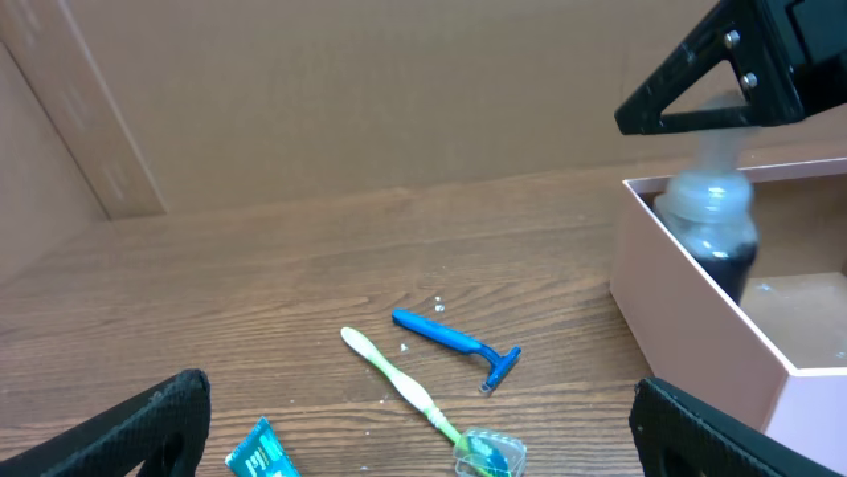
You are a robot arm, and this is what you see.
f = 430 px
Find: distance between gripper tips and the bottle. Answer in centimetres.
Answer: 22.1 cm
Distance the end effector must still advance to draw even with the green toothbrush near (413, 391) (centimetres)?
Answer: 14.7 cm
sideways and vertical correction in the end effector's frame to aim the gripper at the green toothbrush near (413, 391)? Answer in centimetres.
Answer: left by 0.8 cm / down by 14.9 cm
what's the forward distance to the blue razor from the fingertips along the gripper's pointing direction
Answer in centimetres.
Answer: 20.6 cm
